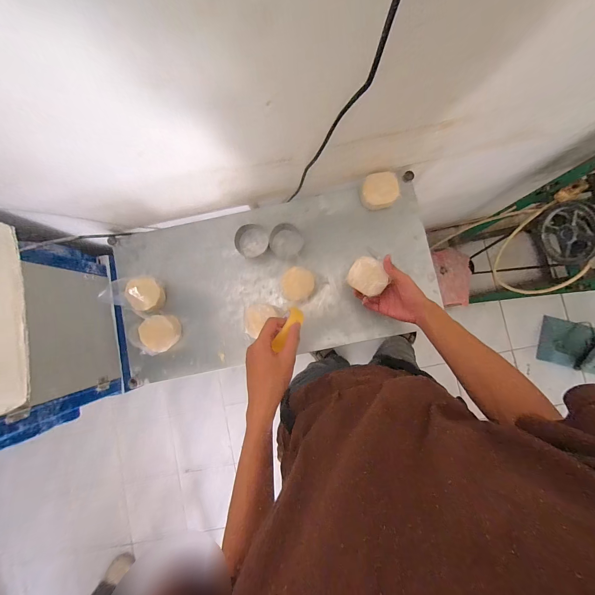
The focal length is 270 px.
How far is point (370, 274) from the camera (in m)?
0.555
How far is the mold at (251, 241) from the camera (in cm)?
68.0
